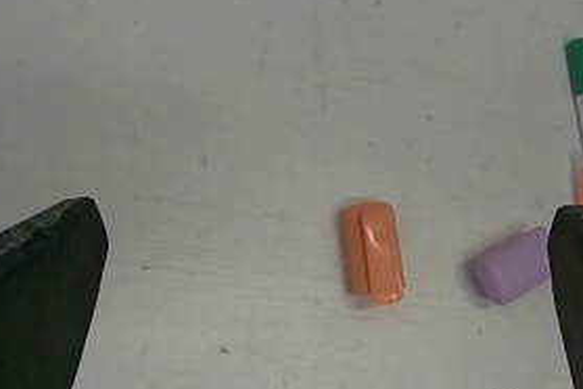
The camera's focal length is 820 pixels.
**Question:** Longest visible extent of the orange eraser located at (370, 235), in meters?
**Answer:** 0.045 m

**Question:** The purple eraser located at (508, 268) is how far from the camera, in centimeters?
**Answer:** 37.6 cm

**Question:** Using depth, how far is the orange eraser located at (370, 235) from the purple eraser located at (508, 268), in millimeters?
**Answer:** 67 mm

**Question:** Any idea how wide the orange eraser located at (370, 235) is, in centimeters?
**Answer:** 2.4 cm

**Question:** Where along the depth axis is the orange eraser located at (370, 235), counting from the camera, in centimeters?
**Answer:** 36.2 cm

